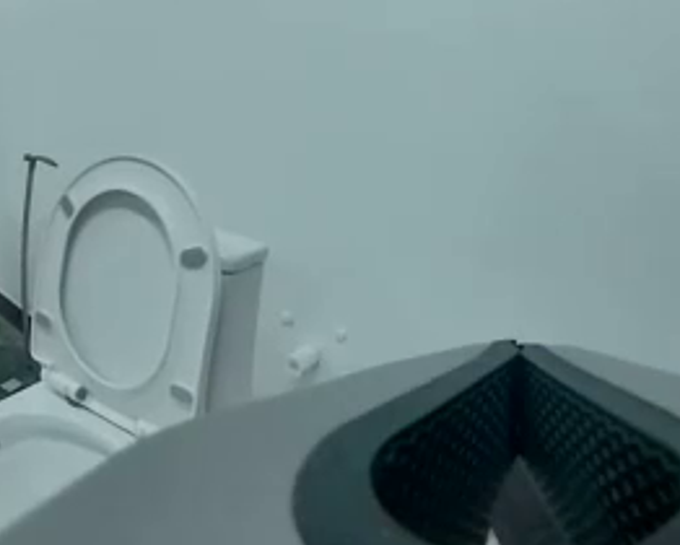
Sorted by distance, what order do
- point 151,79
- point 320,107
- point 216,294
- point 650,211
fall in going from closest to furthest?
point 216,294
point 650,211
point 320,107
point 151,79

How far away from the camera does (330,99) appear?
0.942 m

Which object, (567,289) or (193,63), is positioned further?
(193,63)

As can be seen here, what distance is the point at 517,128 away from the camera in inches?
31.43

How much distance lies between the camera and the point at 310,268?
1053mm

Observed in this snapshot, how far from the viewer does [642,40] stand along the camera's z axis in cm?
63.0

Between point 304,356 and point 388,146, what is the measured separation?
1.815 feet

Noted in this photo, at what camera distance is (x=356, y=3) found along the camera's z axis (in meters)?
0.869

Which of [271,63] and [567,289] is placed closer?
[567,289]

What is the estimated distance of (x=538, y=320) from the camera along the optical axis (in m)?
0.885

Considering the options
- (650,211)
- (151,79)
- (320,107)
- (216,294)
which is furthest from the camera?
(151,79)

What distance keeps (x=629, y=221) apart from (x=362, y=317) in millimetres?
707

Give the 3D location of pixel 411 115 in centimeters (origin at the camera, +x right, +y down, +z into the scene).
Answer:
(15.3, -36.9, 88.0)

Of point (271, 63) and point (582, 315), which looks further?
point (271, 63)

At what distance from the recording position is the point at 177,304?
0.618 metres

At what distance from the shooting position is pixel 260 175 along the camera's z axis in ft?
3.440

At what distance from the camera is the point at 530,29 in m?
0.730

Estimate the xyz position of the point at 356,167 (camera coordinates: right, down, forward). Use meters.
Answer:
(0.032, -0.250, 0.954)

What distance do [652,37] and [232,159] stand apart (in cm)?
115.7

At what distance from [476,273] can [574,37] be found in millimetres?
644

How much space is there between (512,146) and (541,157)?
0.074 m

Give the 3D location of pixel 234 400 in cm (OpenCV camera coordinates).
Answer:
(-19.0, 22.7, 75.9)

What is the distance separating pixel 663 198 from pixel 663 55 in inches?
15.04
